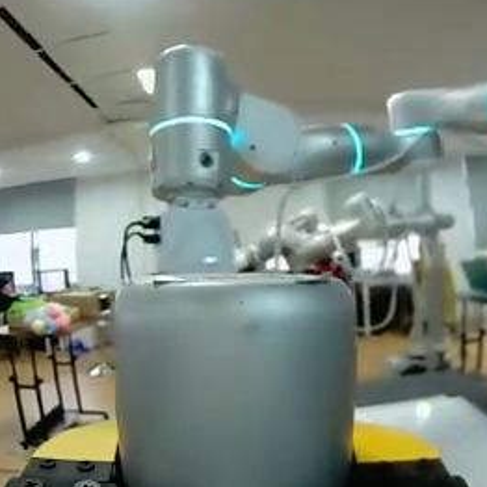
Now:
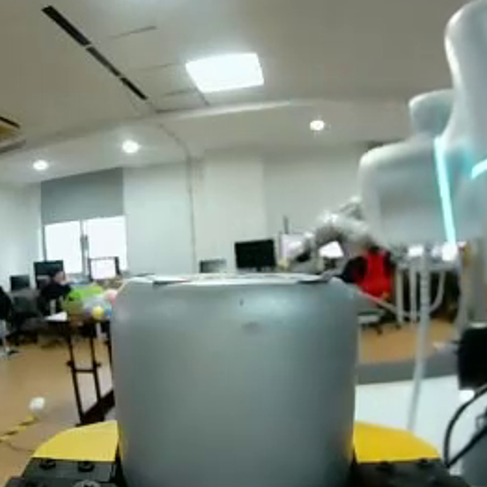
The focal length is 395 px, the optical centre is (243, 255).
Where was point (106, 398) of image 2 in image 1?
[51, 415]
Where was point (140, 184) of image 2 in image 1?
[91, 195]
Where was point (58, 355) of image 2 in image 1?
[4, 370]
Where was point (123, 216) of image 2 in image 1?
[74, 227]
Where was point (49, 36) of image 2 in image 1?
[0, 38]
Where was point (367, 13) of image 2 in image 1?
[323, 22]
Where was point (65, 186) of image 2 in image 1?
[17, 196]
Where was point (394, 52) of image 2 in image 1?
[351, 63]
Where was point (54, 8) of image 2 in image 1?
[6, 9]
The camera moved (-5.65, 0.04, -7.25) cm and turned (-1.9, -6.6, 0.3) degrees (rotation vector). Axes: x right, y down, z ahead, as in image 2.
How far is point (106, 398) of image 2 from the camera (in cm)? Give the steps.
In image 1: (51, 415)
Lens distortion: too large to triangulate
Estimated depth ≈ 252.0 cm
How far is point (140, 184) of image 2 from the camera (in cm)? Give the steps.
In image 1: (91, 195)
Lens distortion: too large to triangulate
Estimated depth ≈ 523.2 cm
